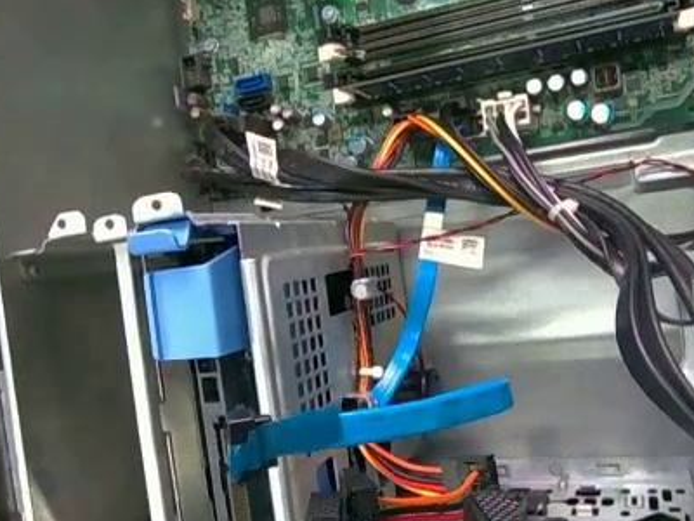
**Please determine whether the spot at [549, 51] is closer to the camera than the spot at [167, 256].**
No

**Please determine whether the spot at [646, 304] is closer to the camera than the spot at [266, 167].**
Yes

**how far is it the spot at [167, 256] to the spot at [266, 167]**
Approx. 76 millimetres

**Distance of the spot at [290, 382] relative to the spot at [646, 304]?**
Approx. 109 millimetres

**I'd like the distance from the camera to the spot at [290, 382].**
Approx. 217 millimetres

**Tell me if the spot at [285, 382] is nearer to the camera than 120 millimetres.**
No

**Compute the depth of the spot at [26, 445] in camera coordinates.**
Approx. 216 millimetres

